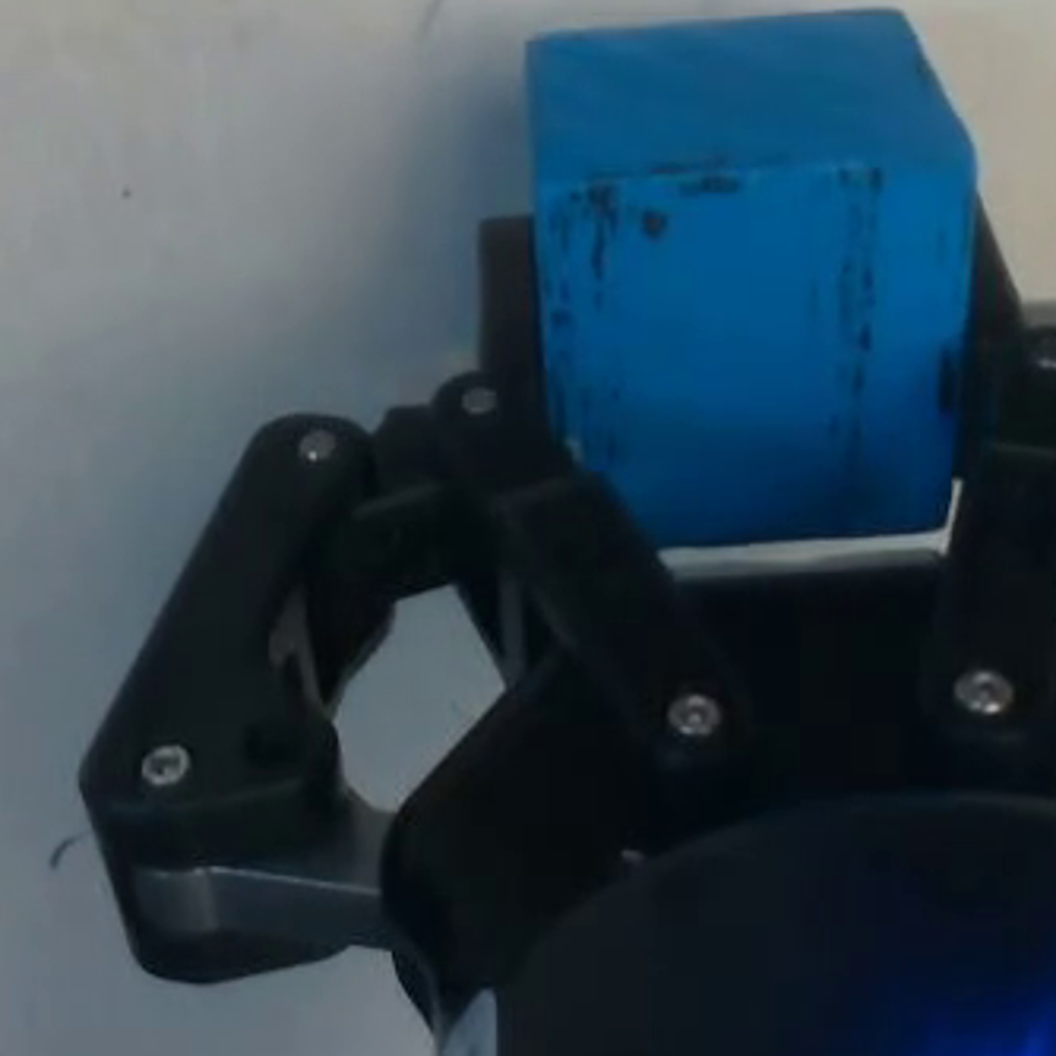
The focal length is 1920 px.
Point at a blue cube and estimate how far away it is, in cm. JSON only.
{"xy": [754, 188], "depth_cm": 18.6}
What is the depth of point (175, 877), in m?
0.154
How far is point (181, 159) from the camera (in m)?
0.286
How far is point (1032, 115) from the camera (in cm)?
28.2
